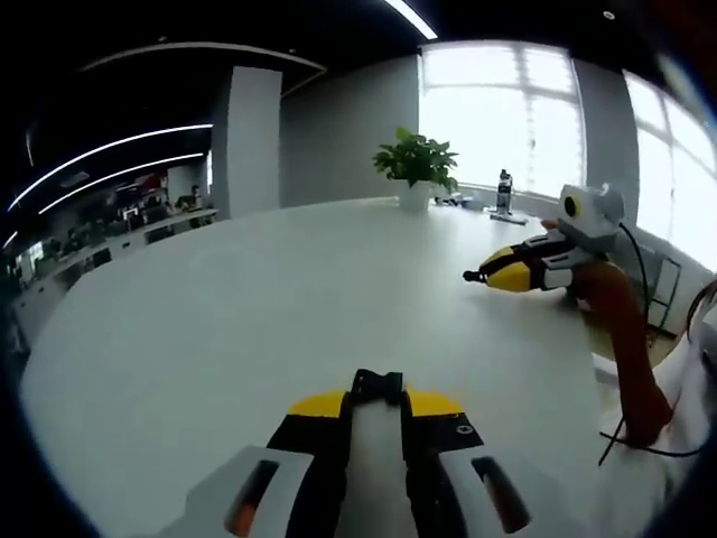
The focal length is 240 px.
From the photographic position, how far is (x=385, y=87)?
2119 mm

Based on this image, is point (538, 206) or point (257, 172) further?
point (257, 172)

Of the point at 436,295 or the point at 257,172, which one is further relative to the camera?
the point at 257,172

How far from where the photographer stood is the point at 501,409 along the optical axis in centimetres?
10.8

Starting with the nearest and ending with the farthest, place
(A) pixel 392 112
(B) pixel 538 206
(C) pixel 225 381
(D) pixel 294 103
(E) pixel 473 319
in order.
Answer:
(C) pixel 225 381, (E) pixel 473 319, (B) pixel 538 206, (A) pixel 392 112, (D) pixel 294 103

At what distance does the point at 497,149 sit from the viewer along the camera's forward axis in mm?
1819

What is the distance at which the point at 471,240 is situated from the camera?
47.5 centimetres

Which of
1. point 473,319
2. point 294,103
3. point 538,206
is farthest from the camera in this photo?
point 294,103

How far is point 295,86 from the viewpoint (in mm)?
2636

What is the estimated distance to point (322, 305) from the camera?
0.735 feet

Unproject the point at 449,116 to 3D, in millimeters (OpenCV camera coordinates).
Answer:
(857, -1750, 1938)

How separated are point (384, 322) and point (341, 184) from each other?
10.116 ft

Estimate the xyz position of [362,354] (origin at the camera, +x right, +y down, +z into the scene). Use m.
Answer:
(-0.004, 0.051, 0.161)

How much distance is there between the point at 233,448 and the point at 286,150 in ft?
13.501

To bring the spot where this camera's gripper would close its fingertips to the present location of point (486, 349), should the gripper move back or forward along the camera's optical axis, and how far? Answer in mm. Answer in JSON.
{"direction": "forward", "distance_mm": 35}

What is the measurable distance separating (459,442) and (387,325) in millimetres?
135

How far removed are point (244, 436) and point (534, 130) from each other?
2679 mm

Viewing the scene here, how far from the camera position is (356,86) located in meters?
2.295

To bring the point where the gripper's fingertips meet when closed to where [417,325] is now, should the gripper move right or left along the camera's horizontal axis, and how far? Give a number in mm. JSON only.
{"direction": "right", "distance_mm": 43}

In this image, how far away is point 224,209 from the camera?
269.7 cm

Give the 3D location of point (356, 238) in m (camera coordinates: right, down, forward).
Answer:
(-0.023, -0.087, 0.466)

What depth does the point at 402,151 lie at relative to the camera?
2.949 feet

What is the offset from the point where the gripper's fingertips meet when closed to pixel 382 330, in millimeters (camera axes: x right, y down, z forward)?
(14, -12, 63)

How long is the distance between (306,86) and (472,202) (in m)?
3.387

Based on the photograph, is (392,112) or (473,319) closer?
(473,319)

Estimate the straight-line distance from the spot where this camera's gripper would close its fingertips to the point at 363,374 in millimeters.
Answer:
3

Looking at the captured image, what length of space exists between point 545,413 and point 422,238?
0.414 meters
